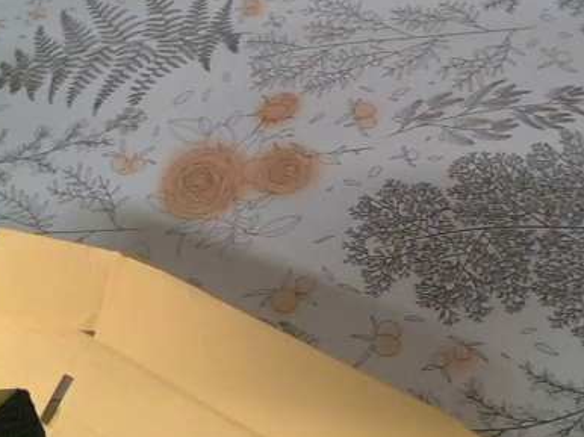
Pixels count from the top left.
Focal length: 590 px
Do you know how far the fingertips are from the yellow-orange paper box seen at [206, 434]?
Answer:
roughly 14.6 cm
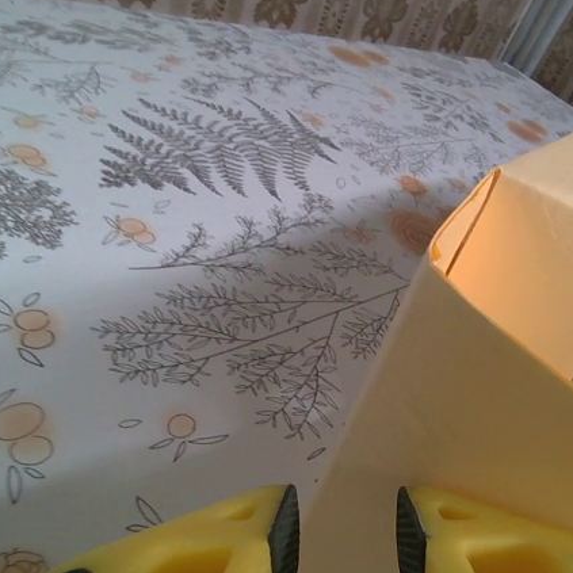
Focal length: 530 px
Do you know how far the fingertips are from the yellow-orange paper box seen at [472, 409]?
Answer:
roughly 3.0 cm
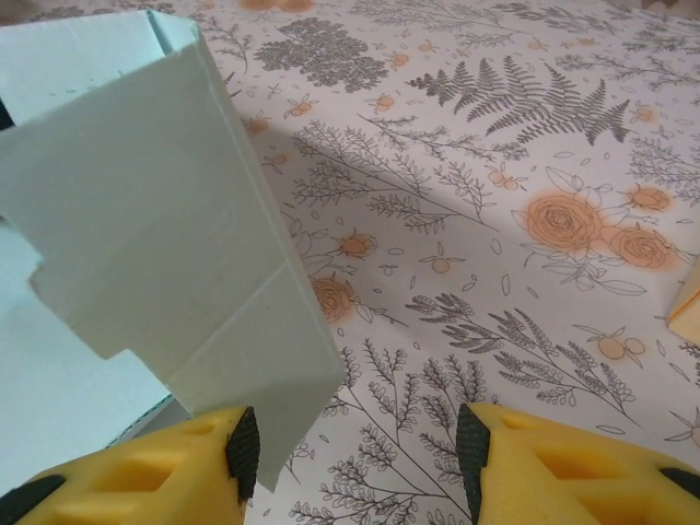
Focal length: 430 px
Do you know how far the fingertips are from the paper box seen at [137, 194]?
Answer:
roughly 6.7 cm
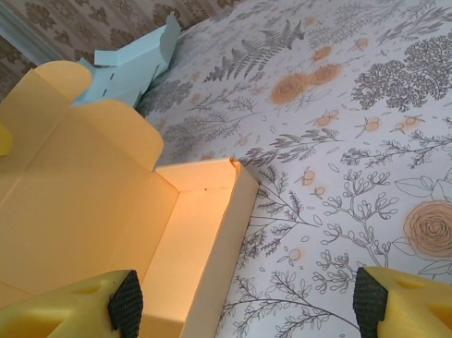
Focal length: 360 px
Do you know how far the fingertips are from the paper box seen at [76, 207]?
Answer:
roughly 23.4 cm
